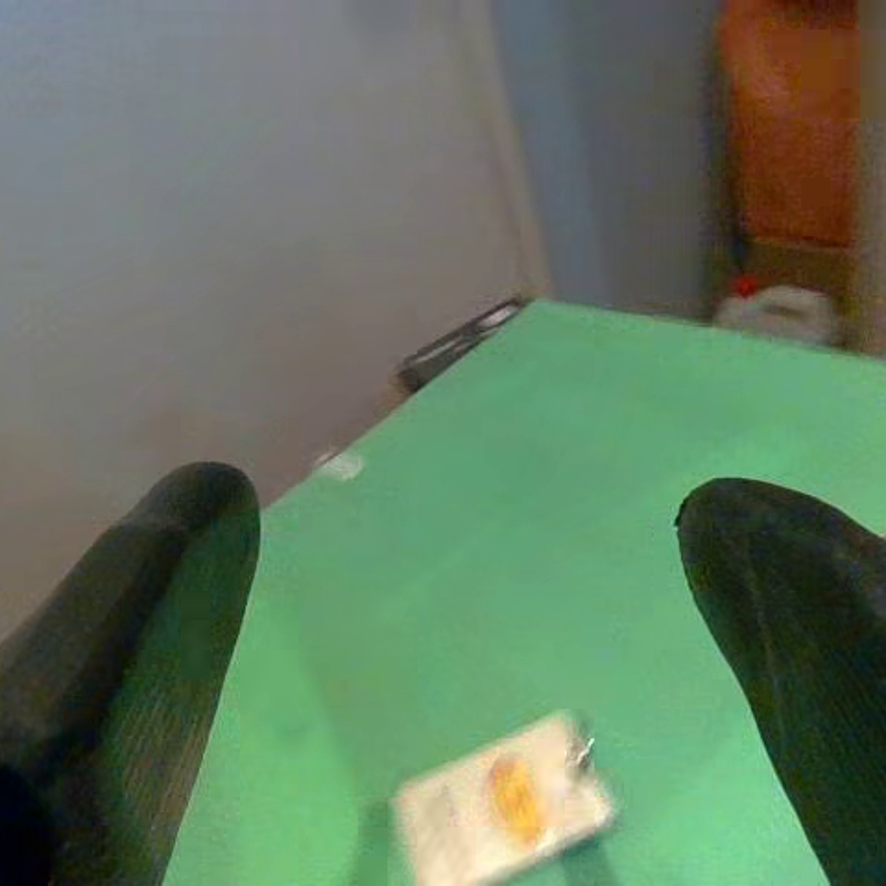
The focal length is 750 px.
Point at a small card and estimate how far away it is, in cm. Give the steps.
Pixel: (493, 813)
Edge pixels: (407, 853), (591, 767)
Size in the image = sqrt((591 - 407)**2 + (853 - 767)**2) = 203 px
Actual size ~ 8.4 cm
Distance = focal length * actual size / size in the image = 750 * 8.4 / 203 = 31.0 cm
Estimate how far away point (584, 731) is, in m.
0.333
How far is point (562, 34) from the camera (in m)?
0.910
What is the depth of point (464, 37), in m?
0.861
